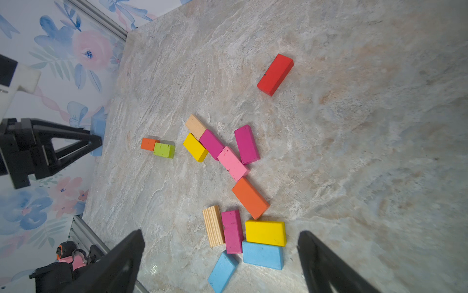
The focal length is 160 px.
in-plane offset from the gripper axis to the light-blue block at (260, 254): right by 5.4 centimetres / down by 15.5 centimetres
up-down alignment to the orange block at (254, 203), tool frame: down by 10.5 centimetres
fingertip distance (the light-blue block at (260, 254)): 18.7 centimetres
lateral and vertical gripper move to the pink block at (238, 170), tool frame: right by 2.3 centimetres / down by 7.5 centimetres
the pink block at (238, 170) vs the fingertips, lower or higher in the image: higher
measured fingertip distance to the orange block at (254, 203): 17.7 centimetres
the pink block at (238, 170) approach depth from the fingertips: 17.8 centimetres
